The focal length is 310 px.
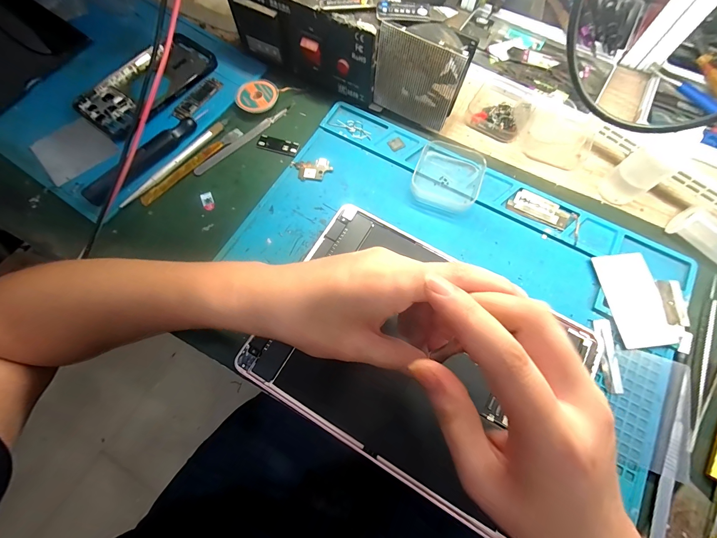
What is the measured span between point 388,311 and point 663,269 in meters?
0.28

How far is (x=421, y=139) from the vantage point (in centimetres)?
32.5

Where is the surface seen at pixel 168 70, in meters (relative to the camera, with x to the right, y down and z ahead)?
(-0.210, -0.220, 0.344)

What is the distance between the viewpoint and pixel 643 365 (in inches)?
9.96

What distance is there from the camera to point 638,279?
0.27 meters

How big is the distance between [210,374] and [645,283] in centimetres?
110.8

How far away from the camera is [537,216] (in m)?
0.30

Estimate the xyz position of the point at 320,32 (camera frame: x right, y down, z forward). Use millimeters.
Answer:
(-35, -215, 282)

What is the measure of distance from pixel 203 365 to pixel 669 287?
3.692ft

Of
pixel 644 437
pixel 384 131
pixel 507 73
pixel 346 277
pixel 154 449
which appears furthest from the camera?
pixel 154 449

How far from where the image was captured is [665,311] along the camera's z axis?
26.3cm

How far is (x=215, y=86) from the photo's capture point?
347mm

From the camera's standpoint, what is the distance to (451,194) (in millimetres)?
302

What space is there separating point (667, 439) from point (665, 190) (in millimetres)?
236

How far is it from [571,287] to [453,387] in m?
0.19

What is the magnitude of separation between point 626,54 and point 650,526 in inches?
18.05

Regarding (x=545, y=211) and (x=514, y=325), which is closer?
(x=514, y=325)

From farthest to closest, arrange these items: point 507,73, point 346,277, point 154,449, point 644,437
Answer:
1. point 154,449
2. point 507,73
3. point 644,437
4. point 346,277

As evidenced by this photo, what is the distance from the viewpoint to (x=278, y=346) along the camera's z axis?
0.25 meters

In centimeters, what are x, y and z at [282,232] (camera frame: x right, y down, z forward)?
(-7.1, -3.4, 29.0)

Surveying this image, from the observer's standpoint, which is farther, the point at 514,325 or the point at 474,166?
the point at 474,166

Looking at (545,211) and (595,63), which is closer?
(545,211)

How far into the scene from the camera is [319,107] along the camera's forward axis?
341mm
